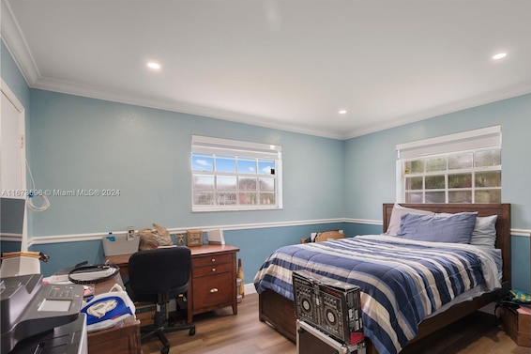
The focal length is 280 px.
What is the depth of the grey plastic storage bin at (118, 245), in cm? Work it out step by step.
Opposite edges: (102, 244), (139, 240)
Real size ≈ 38.7 cm
Apparent size = √((139 − 102)² + (244 − 240)²) = 37 px
Depth = focal length × real size ÷ apparent size = 280 × 38.7 ÷ 37 = 292.9 cm
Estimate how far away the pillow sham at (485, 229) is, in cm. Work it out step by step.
Opposite edges: (493, 215), (493, 248)
Real size ≈ 35.3 cm
Apparent size = 248 − 215 = 33 px
Depth = focal length × real size ÷ apparent size = 280 × 35.3 ÷ 33 = 299.5 cm
